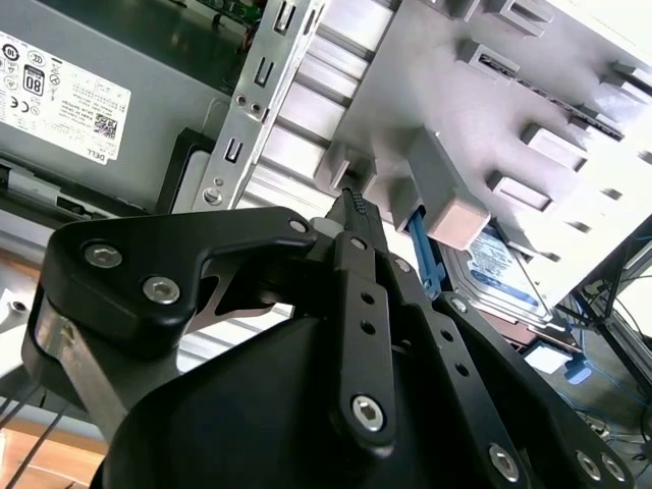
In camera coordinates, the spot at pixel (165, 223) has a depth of 9 centimetres.
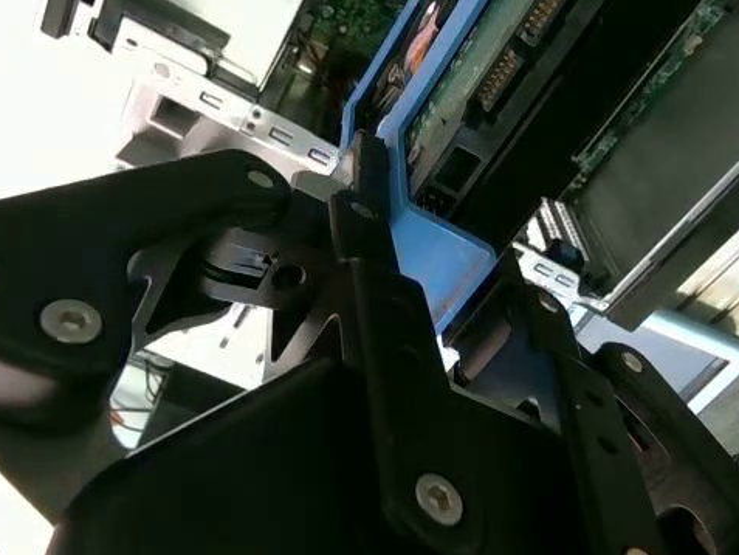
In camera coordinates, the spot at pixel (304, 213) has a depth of 11 centimetres.
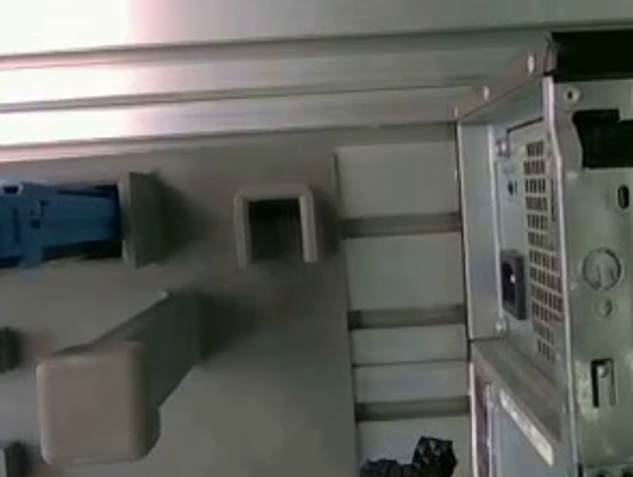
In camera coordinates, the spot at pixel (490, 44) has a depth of 36 centimetres.
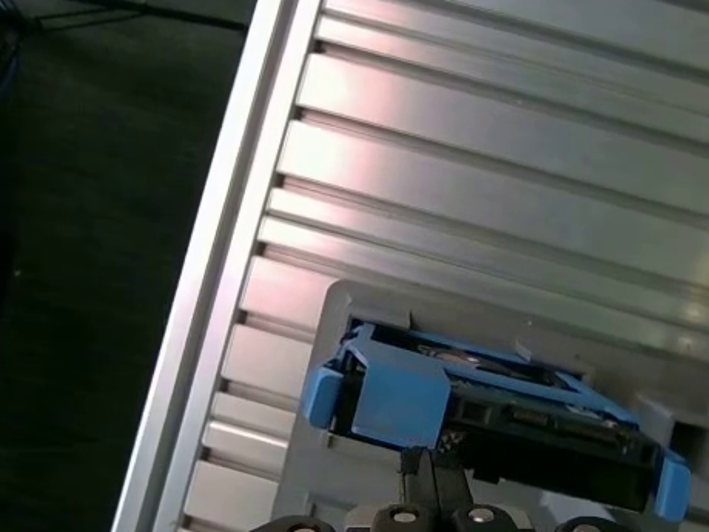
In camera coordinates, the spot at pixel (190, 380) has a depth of 36 centimetres.
